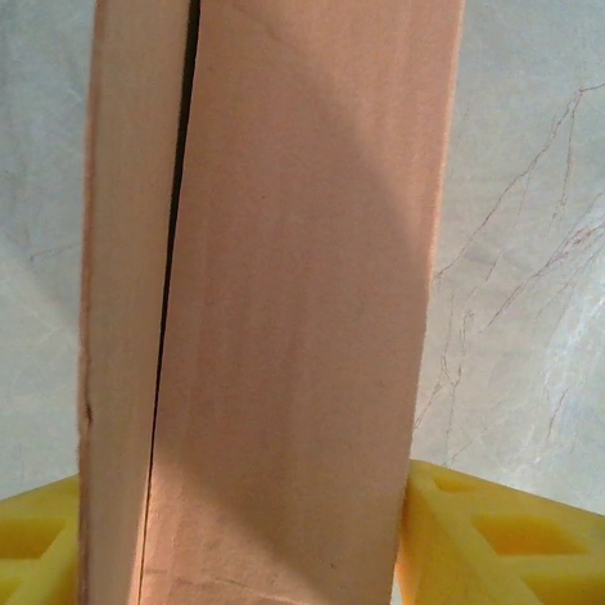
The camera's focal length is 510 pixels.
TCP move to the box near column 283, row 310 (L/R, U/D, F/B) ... Right: 0.1 inches, then up: 1.5 inches, then back: 0.1 inches
